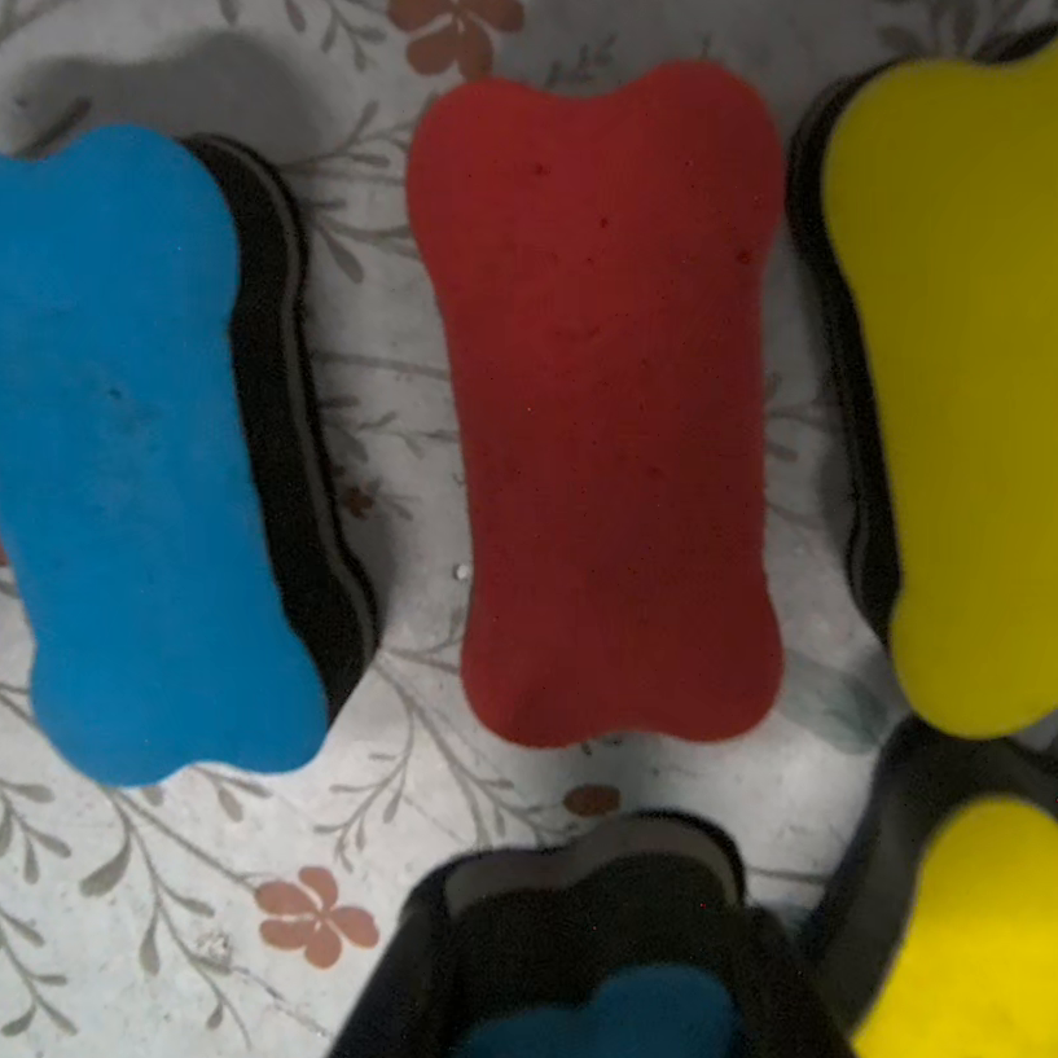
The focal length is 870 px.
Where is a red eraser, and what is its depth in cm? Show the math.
Location: (591, 215)
Endpoints: (591, 98), (617, 732)
Size in pixels = sqrt((617 - 591)**2 + (732 - 98)**2) = 635 px
Actual size ~ 6.5 cm
Depth = focal length * actual size / size in pixels = 870 * 6.5 / 635 = 8.9 cm
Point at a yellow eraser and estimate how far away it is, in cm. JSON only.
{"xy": [1022, 188], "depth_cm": 8.6}
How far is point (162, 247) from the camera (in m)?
0.09
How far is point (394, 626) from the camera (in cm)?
12.2
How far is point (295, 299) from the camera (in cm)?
10.7
